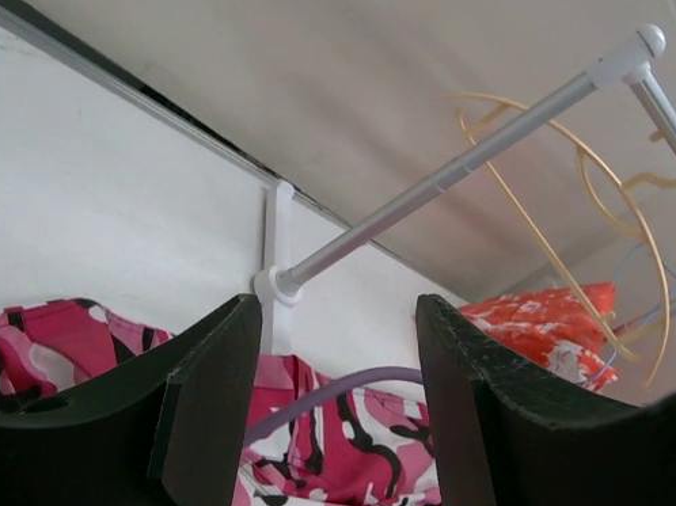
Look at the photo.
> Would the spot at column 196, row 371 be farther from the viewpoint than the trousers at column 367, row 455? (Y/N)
N
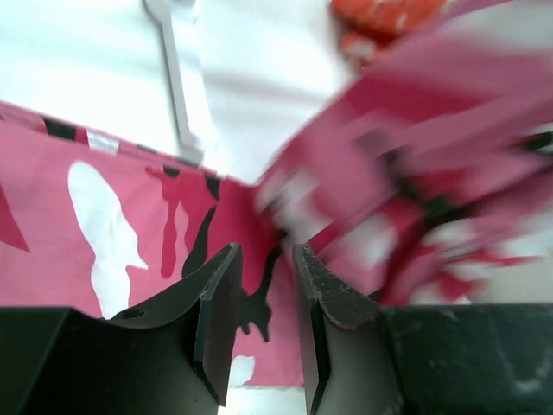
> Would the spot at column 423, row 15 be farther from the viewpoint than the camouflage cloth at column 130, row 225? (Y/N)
Y
